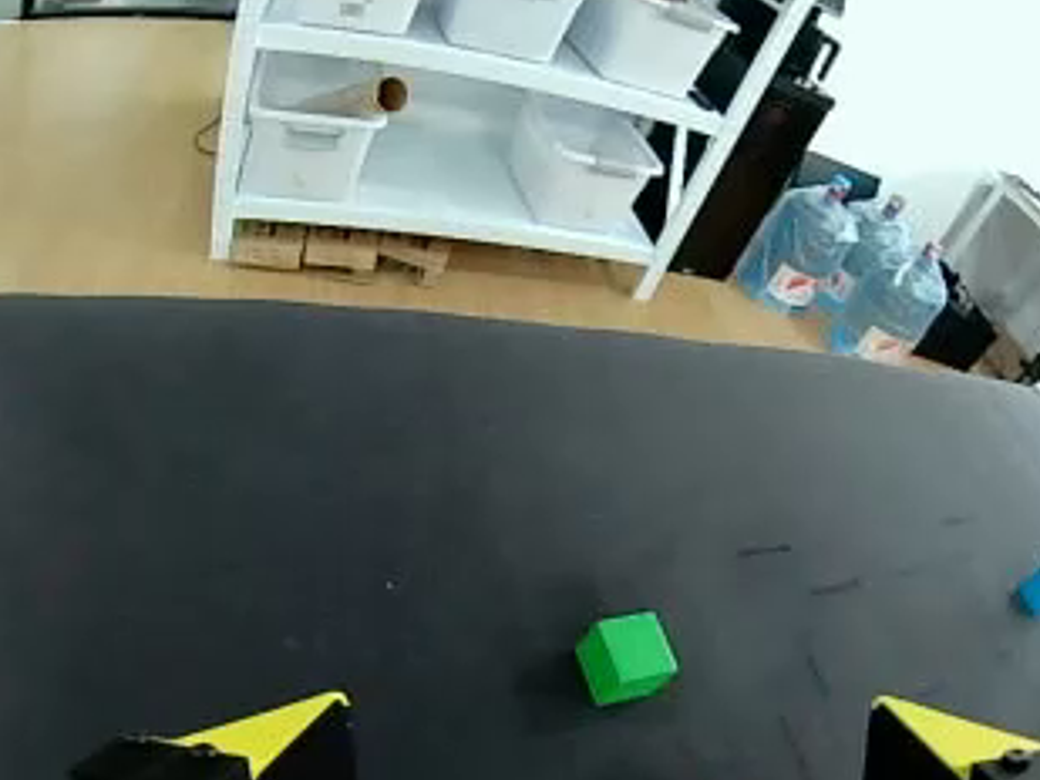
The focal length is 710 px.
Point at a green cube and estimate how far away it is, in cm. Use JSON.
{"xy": [624, 653], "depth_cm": 29.4}
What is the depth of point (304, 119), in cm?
121.8
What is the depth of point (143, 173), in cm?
148.9
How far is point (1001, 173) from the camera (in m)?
2.340
